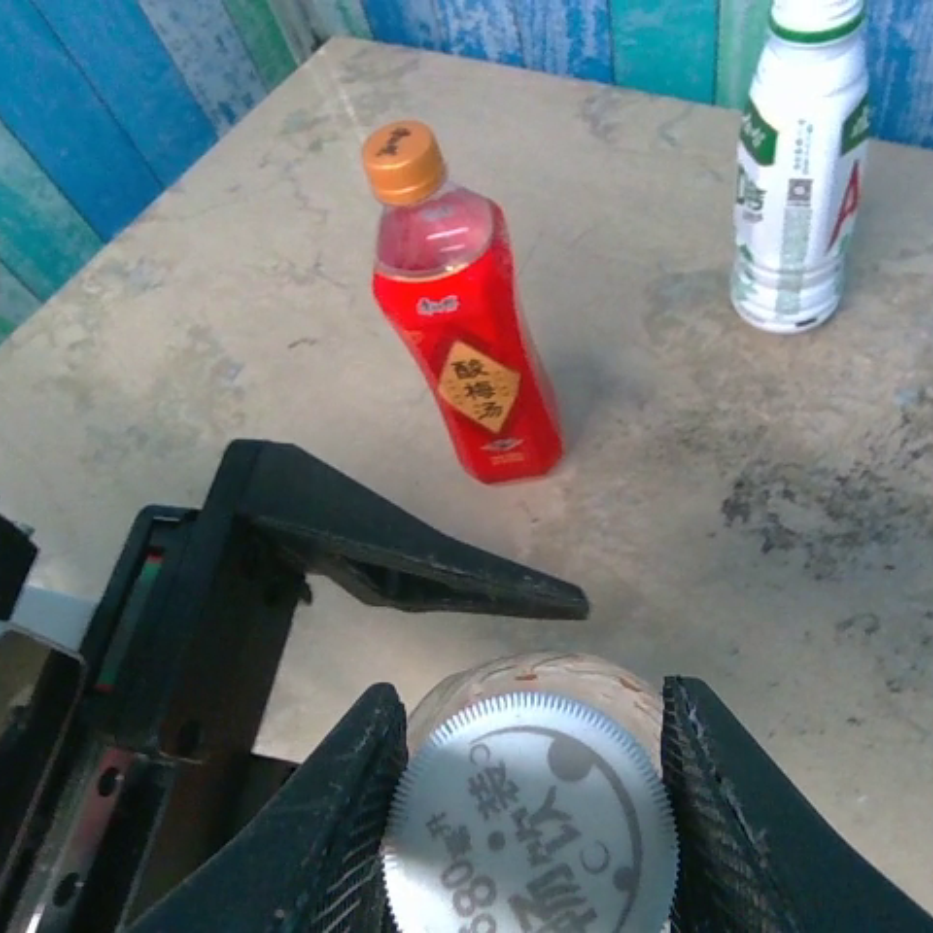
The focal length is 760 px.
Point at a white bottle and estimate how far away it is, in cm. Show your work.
Pixel: (805, 121)
Endpoints: (740, 161), (864, 170)
Size in pixels = √((864 − 740)² + (170 − 161)²) = 124 px
Physical size ≈ 6.2 cm
Distance = focal length × physical size ÷ size in pixels = 760 × 6.2 ÷ 124 = 38.0 cm
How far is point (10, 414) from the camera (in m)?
0.579
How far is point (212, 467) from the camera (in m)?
0.512
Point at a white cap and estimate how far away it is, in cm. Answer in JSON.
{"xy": [529, 821], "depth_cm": 8.0}
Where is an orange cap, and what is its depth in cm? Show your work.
Pixel: (403, 164)
Endpoints: (388, 124), (418, 200)
Size in pixels = √((418 − 388)² + (200 − 124)²) = 82 px
Physical size ≈ 3.2 cm
Distance = focal length × physical size ÷ size in pixels = 760 × 3.2 ÷ 82 = 29.7 cm
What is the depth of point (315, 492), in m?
0.174
